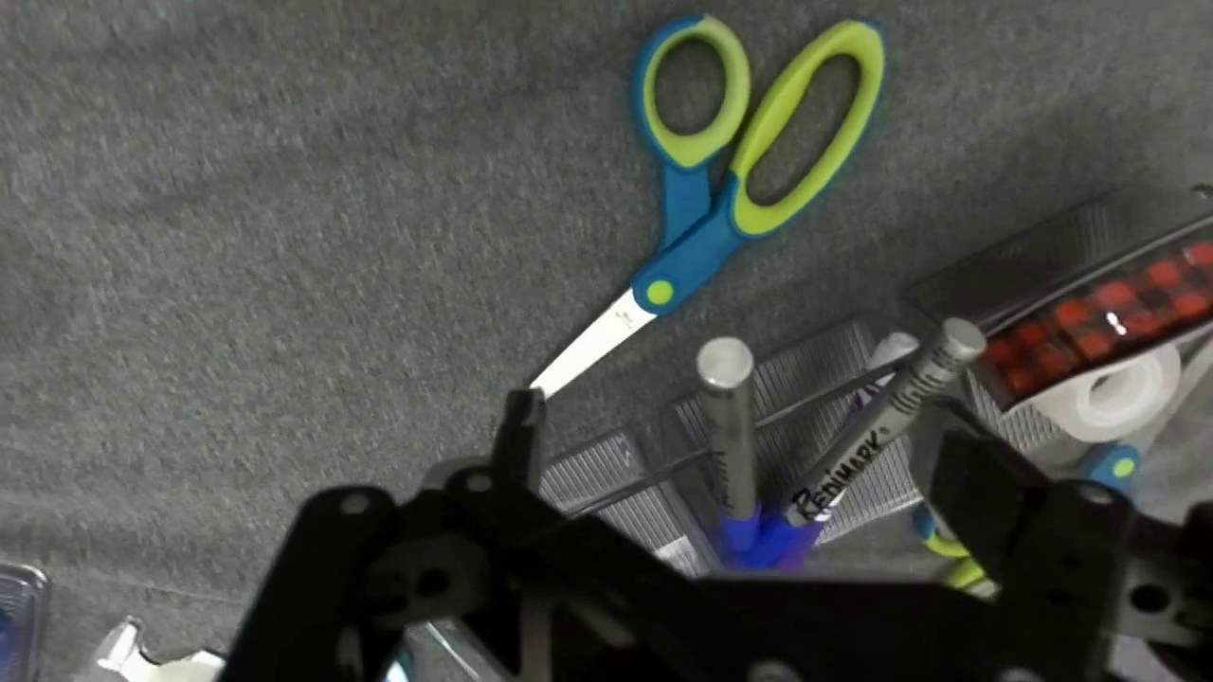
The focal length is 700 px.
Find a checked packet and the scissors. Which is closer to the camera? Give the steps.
Checked packet: pixel (1100, 332), depth ≈ 21.5 cm
Scissors: pixel (700, 247), depth ≈ 26.3 cm
Comparison: 21.5 < 26.3
Answer: checked packet
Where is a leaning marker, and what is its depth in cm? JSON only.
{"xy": [877, 421], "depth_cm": 24.3}
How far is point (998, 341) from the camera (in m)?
0.236
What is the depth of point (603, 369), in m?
0.294
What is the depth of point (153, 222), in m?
0.249
